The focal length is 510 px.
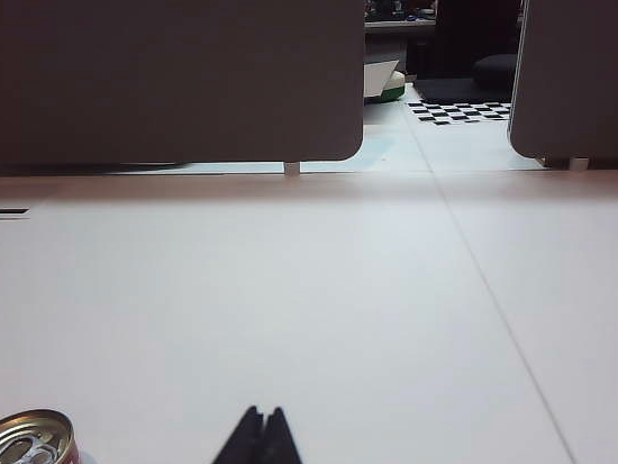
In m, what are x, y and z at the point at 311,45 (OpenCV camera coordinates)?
(0.004, -0.231, 0.634)

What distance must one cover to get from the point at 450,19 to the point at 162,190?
2.506 metres

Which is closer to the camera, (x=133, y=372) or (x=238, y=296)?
(x=133, y=372)

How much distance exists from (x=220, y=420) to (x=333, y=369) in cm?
8.5

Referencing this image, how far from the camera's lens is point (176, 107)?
0.684 metres

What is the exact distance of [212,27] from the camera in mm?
629

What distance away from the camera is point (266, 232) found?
1.873ft

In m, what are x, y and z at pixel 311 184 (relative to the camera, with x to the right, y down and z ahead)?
(0.004, -0.065, 0.699)

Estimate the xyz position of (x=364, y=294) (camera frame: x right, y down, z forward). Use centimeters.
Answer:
(4.9, 5.5, 44.8)

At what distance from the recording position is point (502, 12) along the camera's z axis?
2650mm

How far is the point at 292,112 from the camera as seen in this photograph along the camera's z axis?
0.680 meters

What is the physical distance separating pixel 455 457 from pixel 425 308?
0.149 metres

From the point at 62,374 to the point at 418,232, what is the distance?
36.6 cm

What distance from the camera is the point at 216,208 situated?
2.087 ft

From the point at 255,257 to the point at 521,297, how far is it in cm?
25.1

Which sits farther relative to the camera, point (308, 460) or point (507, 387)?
point (507, 387)

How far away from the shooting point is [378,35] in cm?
332.4

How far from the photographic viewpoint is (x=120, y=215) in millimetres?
628

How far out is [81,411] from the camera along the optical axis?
336 millimetres

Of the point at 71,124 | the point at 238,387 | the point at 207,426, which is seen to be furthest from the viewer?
the point at 71,124

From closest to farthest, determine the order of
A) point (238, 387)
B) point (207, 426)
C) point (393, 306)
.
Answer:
point (207, 426)
point (238, 387)
point (393, 306)

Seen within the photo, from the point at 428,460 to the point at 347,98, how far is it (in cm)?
48.5
